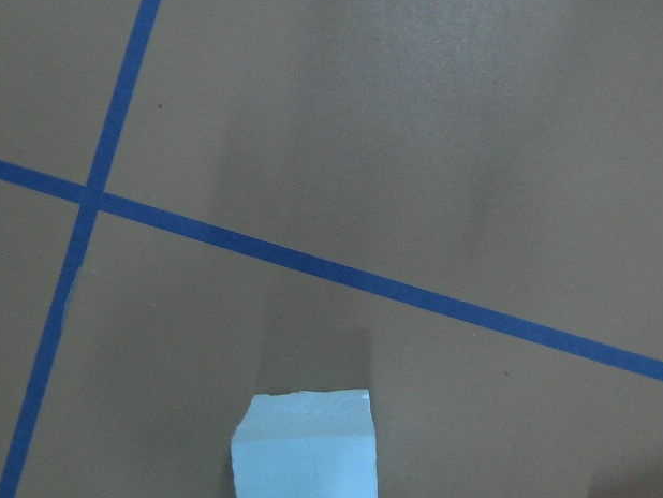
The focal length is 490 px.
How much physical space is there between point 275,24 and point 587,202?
0.189 metres

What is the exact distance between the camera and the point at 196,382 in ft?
0.869

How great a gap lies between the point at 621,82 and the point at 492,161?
0.260ft

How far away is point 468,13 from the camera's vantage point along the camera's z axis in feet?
0.845

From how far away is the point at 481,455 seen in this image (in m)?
0.264

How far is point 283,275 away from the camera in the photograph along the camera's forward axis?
26.3 cm

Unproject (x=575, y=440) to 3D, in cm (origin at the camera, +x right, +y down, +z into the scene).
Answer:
(13.1, 10.3, 26.3)

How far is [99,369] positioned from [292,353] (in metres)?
0.104

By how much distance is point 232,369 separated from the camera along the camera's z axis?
0.264 m

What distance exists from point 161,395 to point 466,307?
0.554 ft

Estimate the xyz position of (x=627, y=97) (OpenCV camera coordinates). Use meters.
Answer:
(0.155, -0.080, 0.258)

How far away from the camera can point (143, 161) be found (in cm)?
26.2

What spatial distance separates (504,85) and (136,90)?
0.193 m

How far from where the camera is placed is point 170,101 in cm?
26.1

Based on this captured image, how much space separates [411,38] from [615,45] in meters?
0.107

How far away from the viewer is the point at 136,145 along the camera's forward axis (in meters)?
0.261

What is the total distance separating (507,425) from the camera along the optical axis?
10.38 inches

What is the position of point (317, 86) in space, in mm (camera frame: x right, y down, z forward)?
(-8, -85, 260)
